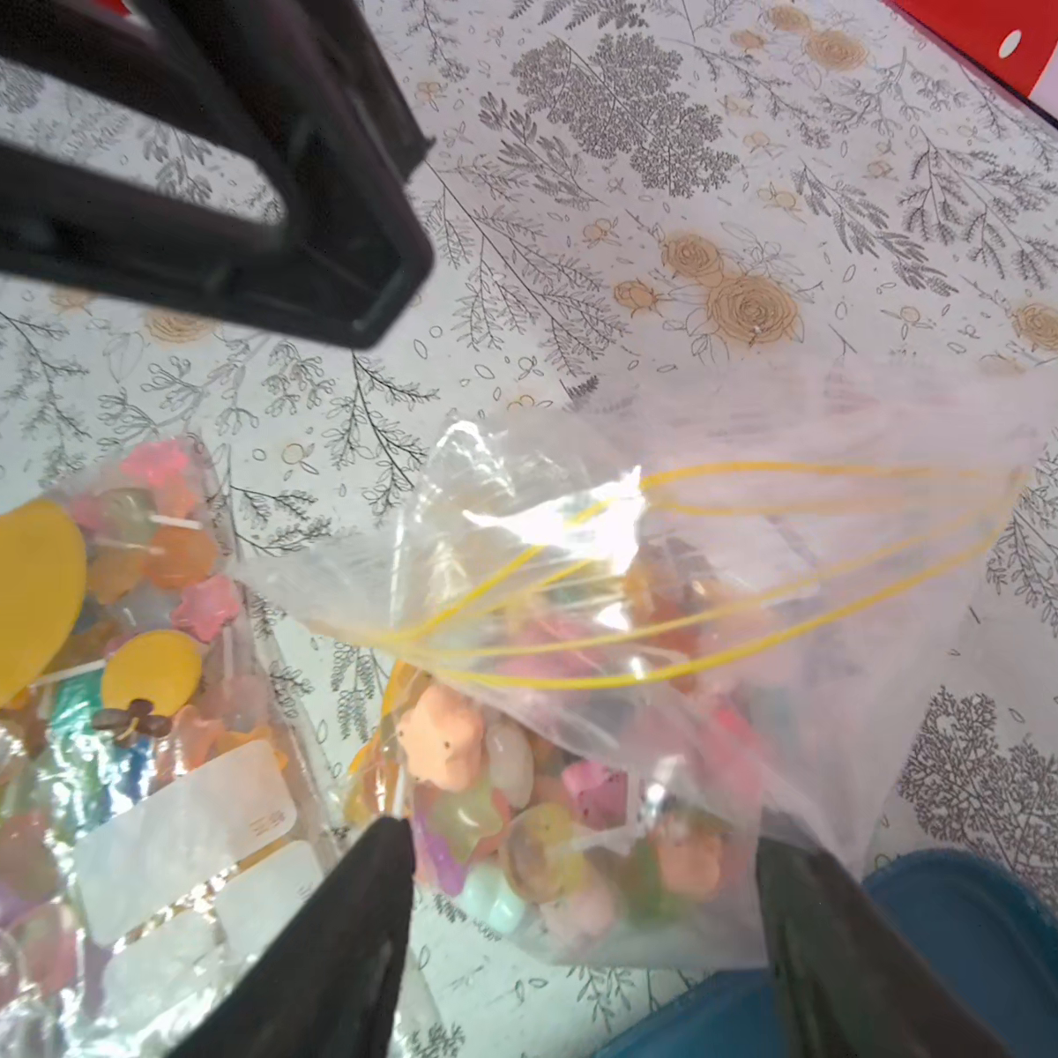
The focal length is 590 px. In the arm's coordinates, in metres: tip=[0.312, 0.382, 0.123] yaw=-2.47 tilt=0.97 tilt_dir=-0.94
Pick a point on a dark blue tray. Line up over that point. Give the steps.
Dark blue tray: at (994, 945)
Where the gripper would land: (565, 864)
Error right in the image: about 0.129 m
Error up in the image: about -0.019 m
Image right, in the arm's axes = (cos(yaw), sin(yaw)) = (cos(-2.47), sin(-2.47)) = (-0.783, -0.622)
Image up, in the arm's axes = (-sin(yaw), cos(yaw)) = (0.622, -0.783)
Move = error right * image right + error up * image up = 0.129 * (-0.783, -0.622) + (-0.019) * (0.622, -0.783) = (-0.113, -0.065) m
Target = tip + move = (0.312, 0.382) + (-0.113, -0.065) = (0.199, 0.317) m
Length of the move = sqrt((-0.113)^2 + (-0.065)^2) = 0.130 m
Lined up already (within 0.02 m)? 0.130 >= 0.02, so no
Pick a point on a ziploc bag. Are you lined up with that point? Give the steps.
Ziploc bag: at (36, 828)
Where the gripper would land: (565, 864)
Error right in the image: about -0.154 m
Error up in the image: about 0.007 m
Image right, in the arm's axes = (cos(yaw), sin(yaw)) = (cos(-2.47), sin(-2.47)) = (-0.783, -0.622)
Image up, in the arm's axes = (-sin(yaw), cos(yaw)) = (0.622, -0.783)
Move = error right * image right + error up * image up = -0.154 * (-0.783, -0.622) + 0.007 * (0.622, -0.783) = (0.125, 0.090) m
Target = tip + move = (0.312, 0.382) + (0.125, 0.090) = (0.437, 0.472) m
Length of the move = sqrt(0.125^2 + 0.090^2) = 0.154 m
Lined up (within 0.02 m)? 0.154 >= 0.02, so no
